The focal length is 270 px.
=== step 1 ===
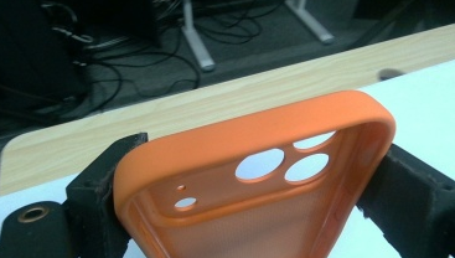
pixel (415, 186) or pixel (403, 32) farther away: pixel (403, 32)
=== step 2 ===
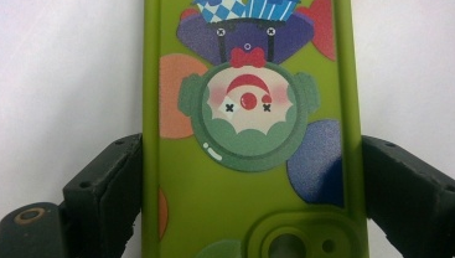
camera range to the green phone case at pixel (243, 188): 8cm
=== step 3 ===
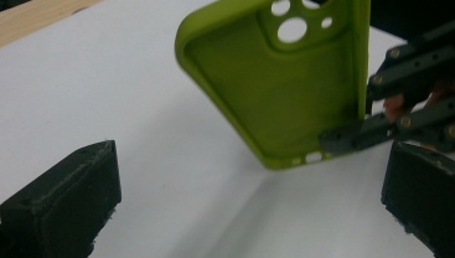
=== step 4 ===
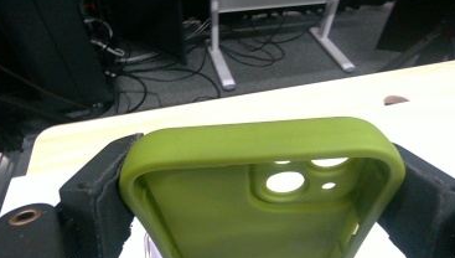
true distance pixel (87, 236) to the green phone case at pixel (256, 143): 5cm
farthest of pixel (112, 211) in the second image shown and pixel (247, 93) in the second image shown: pixel (247, 93) in the second image shown
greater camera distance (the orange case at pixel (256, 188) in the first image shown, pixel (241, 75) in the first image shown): pixel (241, 75) in the first image shown
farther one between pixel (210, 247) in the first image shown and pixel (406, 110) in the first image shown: pixel (406, 110) in the first image shown
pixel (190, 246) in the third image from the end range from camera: 8cm
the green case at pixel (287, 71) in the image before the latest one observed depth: 14cm
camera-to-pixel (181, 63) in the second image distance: 9cm
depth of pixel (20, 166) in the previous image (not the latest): 21cm
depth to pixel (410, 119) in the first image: 34cm
